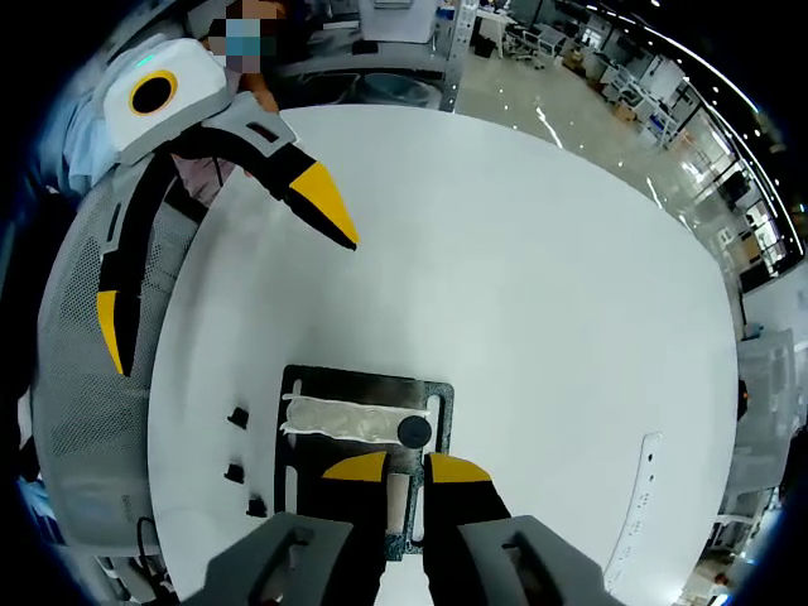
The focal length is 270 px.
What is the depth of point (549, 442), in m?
0.20
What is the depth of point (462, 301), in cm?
23.1
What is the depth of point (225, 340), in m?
0.20
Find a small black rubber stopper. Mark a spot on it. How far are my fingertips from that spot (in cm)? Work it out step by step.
Where the fingertips would meet: pixel (415, 442), depth ≈ 12.5 cm
Small black rubber stopper: pixel (413, 429), depth ≈ 13.8 cm
Forward = object depth - fingertip depth = 13.8 - 12.5 = 1.3 cm
Right of the fingertips ≈ -0.1 cm
Down from the fingertips ≈ -0.2 cm
Total distance = √(forward² + right² + down²) = √(1.3² + (-0.1)² + (-0.2)²) = 1.3 cm
